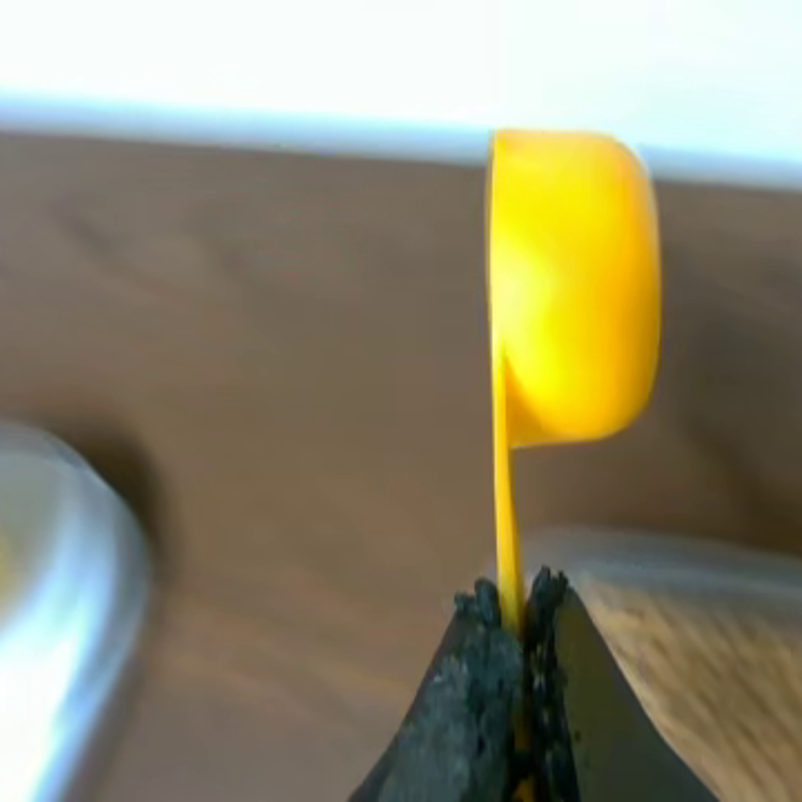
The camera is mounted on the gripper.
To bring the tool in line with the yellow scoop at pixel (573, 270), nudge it right.
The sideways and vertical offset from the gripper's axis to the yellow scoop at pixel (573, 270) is 1.2 centimeters right and 4.2 centimeters up.
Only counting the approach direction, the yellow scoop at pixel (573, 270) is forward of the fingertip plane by 4.0 centimeters.
